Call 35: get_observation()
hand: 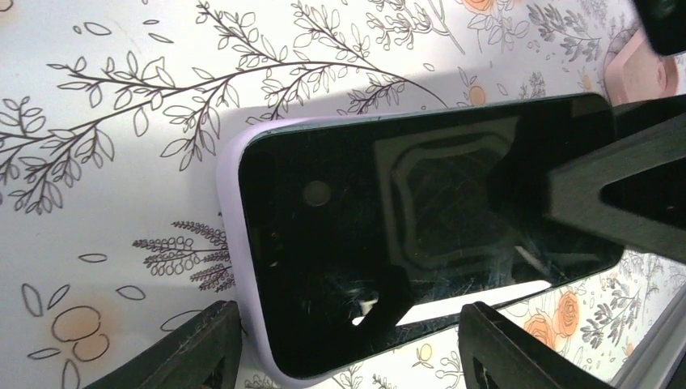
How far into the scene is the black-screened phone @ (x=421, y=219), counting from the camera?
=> roughly 106 mm
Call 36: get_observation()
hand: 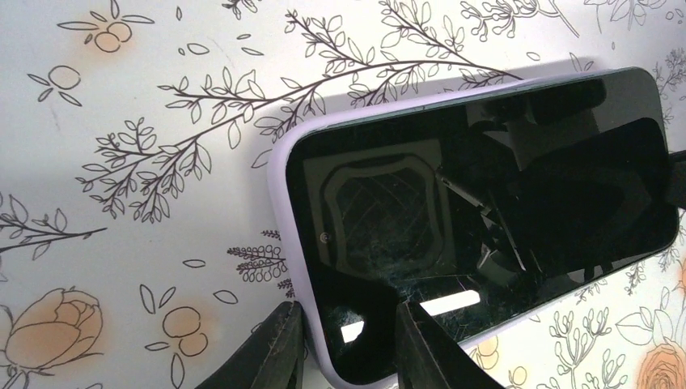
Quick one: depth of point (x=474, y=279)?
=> roughly 110 mm
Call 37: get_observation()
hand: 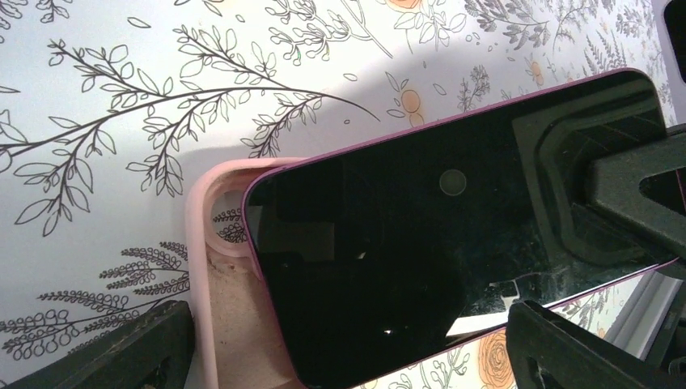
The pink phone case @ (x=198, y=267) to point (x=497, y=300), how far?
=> roughly 93 mm
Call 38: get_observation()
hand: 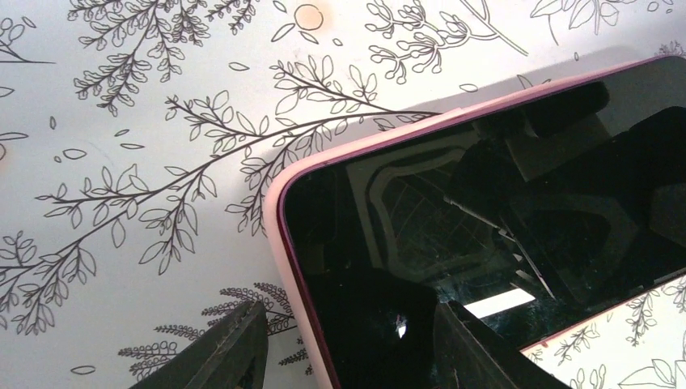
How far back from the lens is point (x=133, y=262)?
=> roughly 93 mm
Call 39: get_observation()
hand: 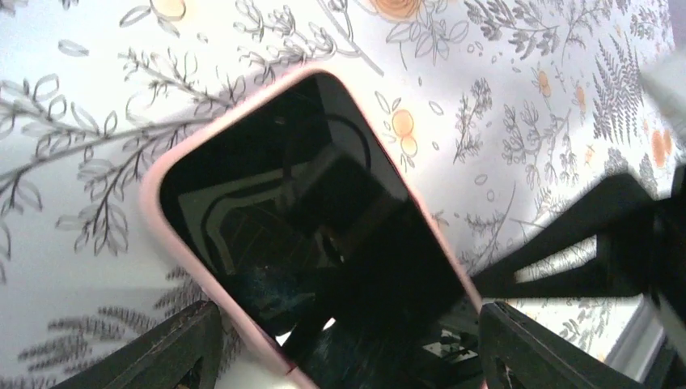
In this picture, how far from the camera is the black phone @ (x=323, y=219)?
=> roughly 113 mm
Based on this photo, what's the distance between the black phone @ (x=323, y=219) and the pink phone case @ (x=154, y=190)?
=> roughly 49 mm
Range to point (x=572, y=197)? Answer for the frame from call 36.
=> roughly 124 mm
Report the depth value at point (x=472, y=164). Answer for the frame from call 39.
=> roughly 176 mm
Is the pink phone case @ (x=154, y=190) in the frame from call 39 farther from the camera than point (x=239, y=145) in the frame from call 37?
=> no
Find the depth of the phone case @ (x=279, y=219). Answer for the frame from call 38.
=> roughly 91 mm
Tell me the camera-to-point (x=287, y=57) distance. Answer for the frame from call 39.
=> roughly 119 mm
